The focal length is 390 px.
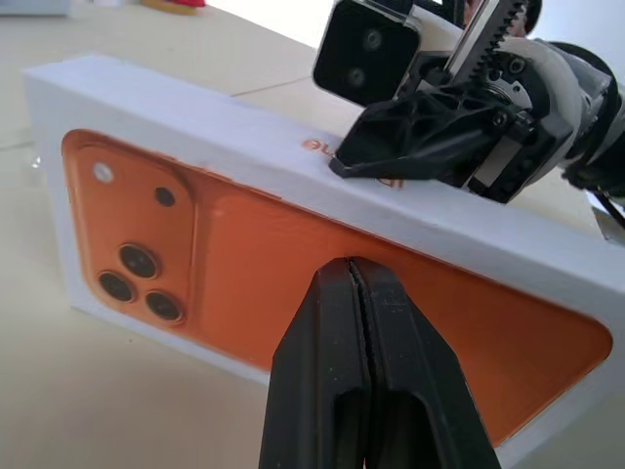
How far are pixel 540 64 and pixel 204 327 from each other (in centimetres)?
16.6

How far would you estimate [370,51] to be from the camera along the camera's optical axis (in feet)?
0.570

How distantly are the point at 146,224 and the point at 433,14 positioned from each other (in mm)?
146

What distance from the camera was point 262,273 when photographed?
116mm

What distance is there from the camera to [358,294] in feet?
0.258

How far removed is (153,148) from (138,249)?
38 millimetres

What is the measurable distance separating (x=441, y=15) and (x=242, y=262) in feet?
0.496

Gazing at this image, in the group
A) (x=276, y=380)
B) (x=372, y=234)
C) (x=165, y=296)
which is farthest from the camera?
(x=165, y=296)

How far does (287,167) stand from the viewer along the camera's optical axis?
0.097 metres

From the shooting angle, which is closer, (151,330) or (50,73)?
(50,73)

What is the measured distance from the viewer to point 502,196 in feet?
0.496

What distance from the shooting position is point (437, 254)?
9.8cm

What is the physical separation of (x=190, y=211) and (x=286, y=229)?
29 millimetres

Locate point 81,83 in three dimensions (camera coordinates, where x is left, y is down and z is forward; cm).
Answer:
(6.3, -4.1, 10.3)

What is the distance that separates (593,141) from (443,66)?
0.360ft

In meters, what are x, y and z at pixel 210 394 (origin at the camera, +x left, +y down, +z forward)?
(0.039, 0.060, 0.144)

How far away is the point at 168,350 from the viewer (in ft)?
0.503

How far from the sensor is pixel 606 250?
0.340 feet

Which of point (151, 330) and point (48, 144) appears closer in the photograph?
point (48, 144)

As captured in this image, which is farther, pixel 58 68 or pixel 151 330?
pixel 151 330

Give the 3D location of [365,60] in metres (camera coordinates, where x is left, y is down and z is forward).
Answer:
(-0.024, -0.081, 0.176)

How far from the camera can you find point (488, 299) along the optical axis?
100 mm

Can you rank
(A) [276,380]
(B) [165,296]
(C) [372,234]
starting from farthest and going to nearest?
(B) [165,296] → (C) [372,234] → (A) [276,380]
